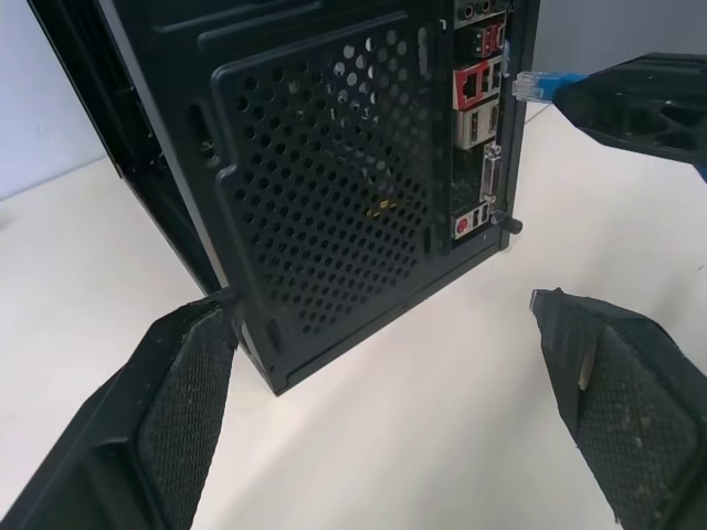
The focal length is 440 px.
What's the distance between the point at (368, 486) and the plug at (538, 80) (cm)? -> ~19.7 cm.
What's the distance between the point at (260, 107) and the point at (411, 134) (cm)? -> ~7.7 cm.
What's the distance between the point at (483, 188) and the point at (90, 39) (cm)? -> ~36.9 cm.
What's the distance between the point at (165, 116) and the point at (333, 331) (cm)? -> ~14.2 cm.
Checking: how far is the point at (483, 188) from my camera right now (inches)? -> ~10.4 in.
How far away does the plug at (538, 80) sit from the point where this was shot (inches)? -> ~7.4 in.
